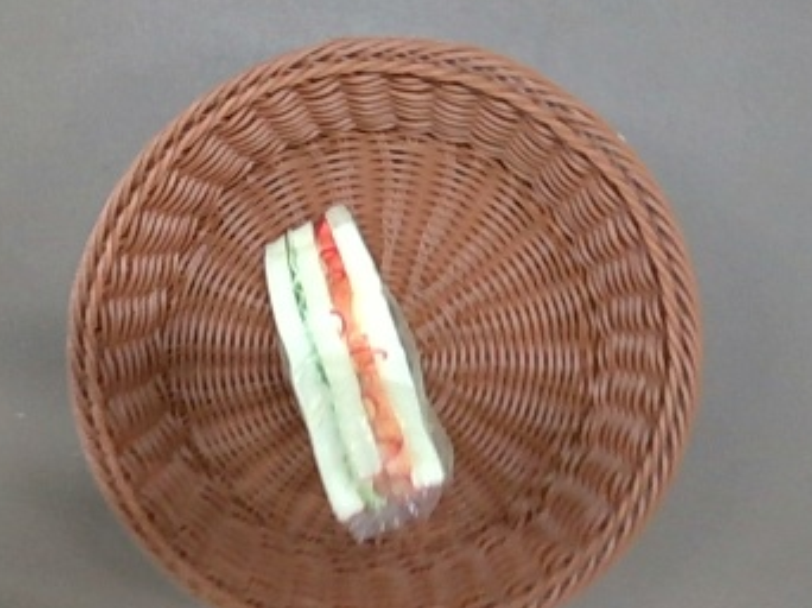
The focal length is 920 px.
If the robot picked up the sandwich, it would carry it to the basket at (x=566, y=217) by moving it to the right in the frame.
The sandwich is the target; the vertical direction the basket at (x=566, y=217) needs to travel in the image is down.
